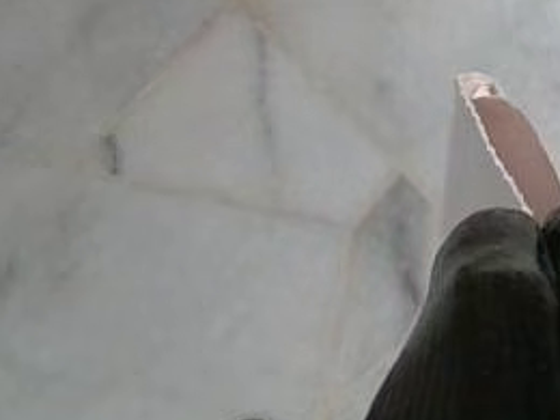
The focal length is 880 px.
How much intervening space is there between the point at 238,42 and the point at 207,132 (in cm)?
7.8

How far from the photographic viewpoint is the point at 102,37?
744 millimetres

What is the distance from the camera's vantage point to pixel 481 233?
8.5 cm

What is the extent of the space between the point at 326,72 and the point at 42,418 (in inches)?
13.82

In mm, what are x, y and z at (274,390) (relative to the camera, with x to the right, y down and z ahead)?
(-4, 140, 673)

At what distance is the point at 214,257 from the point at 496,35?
0.946ft

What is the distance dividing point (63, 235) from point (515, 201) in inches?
25.45

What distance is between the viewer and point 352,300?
67.5cm

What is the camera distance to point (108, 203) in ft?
2.36

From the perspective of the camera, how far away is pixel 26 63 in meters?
0.75

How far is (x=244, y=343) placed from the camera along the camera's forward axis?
0.68 meters

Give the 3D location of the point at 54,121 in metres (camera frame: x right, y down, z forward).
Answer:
(-0.178, -0.069, 0.737)

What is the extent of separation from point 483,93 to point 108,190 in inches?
24.23

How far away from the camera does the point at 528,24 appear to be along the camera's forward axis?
698mm

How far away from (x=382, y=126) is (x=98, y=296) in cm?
26.0

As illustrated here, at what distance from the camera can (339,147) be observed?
0.70 m

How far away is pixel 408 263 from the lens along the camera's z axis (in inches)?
26.51

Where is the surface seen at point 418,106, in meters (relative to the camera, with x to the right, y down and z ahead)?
(0.111, -0.082, 0.696)
